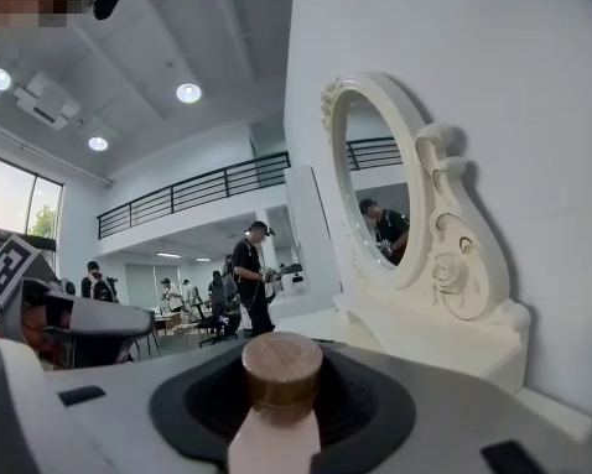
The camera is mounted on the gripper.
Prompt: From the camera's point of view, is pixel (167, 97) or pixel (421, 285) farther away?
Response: Pixel (167, 97)

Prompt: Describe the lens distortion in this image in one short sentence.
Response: The view is wide-angle, with the room looking tilted and curved.

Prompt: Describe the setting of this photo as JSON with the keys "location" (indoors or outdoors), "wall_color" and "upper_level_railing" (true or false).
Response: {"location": "indoors", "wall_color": "white", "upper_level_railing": true}

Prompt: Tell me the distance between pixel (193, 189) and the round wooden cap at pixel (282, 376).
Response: 4.82 meters

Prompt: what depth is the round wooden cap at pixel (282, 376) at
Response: 0.07 meters

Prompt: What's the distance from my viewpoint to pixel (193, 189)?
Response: 4.05 meters

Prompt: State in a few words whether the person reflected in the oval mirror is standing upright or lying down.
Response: upright

